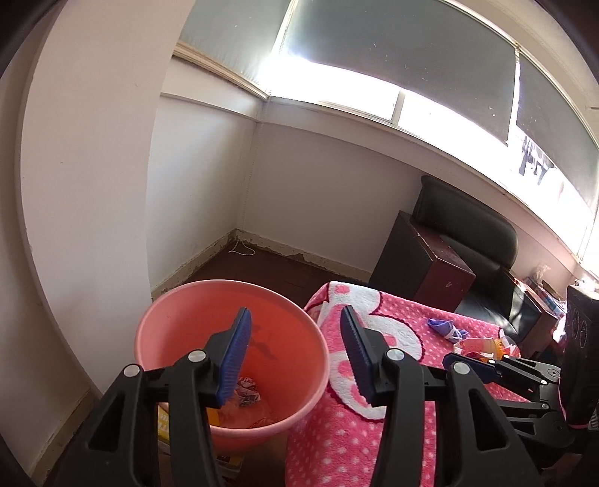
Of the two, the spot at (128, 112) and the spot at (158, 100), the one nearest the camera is the spot at (128, 112).
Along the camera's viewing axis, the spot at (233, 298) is 0.34 meters out.
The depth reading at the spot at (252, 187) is 1.41 meters.
